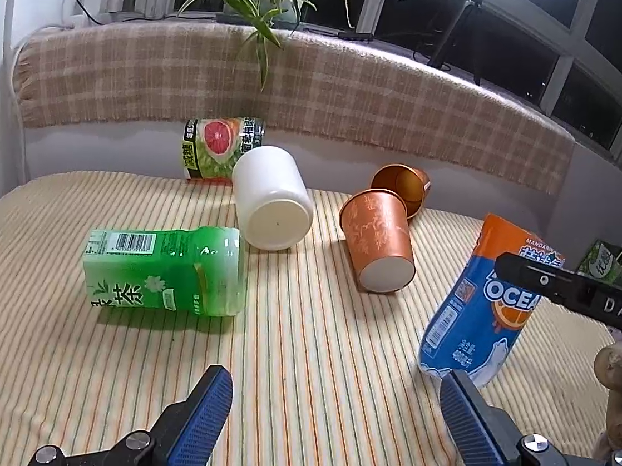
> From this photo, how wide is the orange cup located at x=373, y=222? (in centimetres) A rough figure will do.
I'd put it at 6 cm.
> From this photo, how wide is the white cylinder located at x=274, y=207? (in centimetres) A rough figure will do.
I'd put it at 7 cm.
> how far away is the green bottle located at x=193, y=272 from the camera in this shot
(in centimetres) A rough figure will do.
It's roughly 21 cm from the lens.
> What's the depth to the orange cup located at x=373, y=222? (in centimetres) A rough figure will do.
It's 31 cm away.
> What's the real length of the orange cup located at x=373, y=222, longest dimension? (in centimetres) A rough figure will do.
Around 10 cm long.
